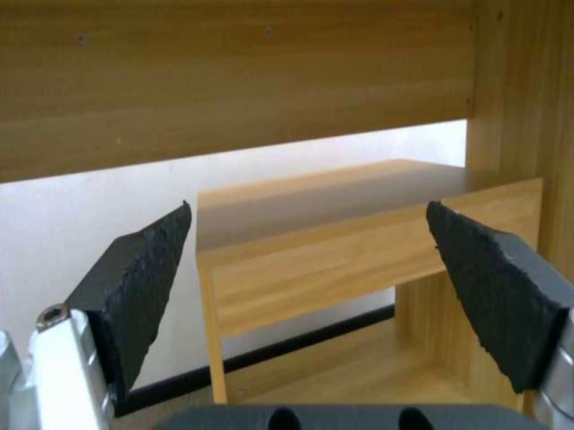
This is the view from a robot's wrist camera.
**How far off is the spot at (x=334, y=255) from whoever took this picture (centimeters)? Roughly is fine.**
About 42 cm.

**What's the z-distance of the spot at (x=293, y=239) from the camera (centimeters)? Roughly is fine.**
About 41 cm.

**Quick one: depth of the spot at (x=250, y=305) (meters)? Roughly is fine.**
About 0.40 m.

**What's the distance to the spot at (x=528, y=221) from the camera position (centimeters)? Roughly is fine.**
About 51 cm.

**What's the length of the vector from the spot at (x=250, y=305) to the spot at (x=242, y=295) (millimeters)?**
About 16 mm.

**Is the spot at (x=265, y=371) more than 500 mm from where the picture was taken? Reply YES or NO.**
YES.

